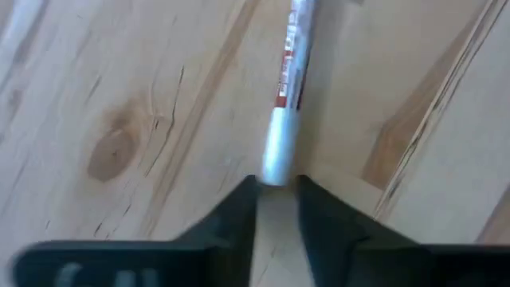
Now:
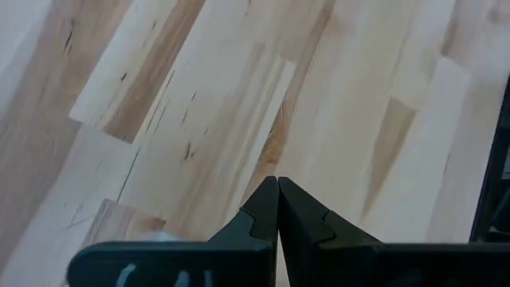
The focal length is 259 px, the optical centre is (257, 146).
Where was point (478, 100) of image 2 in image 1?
out of view
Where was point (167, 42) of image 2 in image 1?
out of view
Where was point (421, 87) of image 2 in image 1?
out of view
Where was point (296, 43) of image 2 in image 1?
out of view
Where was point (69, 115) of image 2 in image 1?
out of view
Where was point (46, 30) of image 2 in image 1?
out of view
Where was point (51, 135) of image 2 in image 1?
out of view
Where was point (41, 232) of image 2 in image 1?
out of view
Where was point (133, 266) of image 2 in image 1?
on the gripper
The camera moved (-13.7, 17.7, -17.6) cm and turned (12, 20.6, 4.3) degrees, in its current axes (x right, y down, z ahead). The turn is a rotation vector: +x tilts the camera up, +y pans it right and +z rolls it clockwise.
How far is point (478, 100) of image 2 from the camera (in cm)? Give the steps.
Match in image 1: out of view, so can't triangulate
Estimated depth ≈ 26.7 cm
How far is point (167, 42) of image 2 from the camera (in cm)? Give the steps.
Match in image 1: out of view, so can't triangulate
Estimated depth ≈ 19.0 cm
